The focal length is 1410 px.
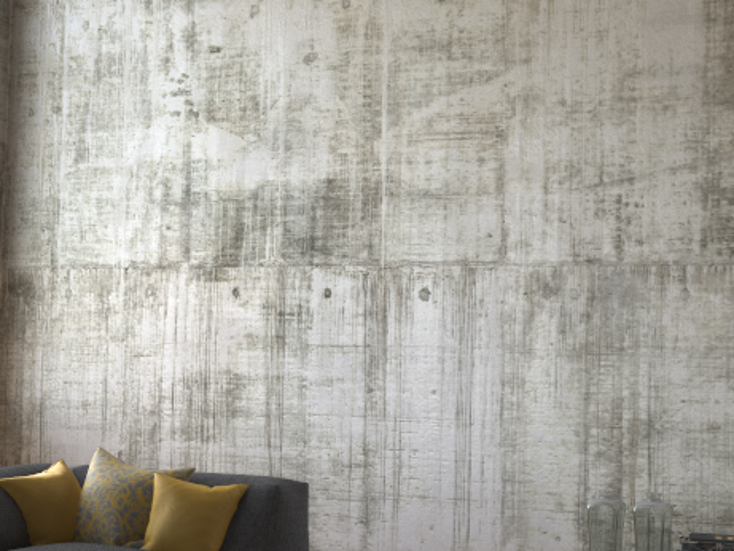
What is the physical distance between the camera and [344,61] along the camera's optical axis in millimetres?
8096

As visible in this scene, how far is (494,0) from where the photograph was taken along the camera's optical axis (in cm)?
772

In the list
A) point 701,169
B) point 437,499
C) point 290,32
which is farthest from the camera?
point 290,32

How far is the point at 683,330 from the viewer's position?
7.12 meters

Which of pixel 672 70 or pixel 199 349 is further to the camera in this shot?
pixel 199 349

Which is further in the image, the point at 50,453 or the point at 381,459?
the point at 50,453

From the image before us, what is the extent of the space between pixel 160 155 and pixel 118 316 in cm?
100

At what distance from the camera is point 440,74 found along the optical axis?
783cm

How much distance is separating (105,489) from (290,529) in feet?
2.33

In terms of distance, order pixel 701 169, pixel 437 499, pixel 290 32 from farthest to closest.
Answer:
pixel 290 32 → pixel 437 499 → pixel 701 169

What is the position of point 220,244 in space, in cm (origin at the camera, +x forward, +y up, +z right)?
(837, 18, -85)

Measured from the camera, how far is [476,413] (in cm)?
758

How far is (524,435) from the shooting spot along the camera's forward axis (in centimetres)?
745

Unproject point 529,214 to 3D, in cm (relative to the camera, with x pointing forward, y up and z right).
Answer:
(754, 33, 87)

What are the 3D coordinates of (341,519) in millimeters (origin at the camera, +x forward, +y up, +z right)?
(7889, -1369, -141)

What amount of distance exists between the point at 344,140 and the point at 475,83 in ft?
2.75

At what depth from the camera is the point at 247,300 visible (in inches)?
325

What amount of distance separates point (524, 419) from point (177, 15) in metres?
3.26

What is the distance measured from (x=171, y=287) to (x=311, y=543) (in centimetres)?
175

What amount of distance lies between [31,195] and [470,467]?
337cm

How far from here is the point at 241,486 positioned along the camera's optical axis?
5342mm

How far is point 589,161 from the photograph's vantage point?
7410mm

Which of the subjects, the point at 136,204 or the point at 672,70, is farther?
the point at 136,204
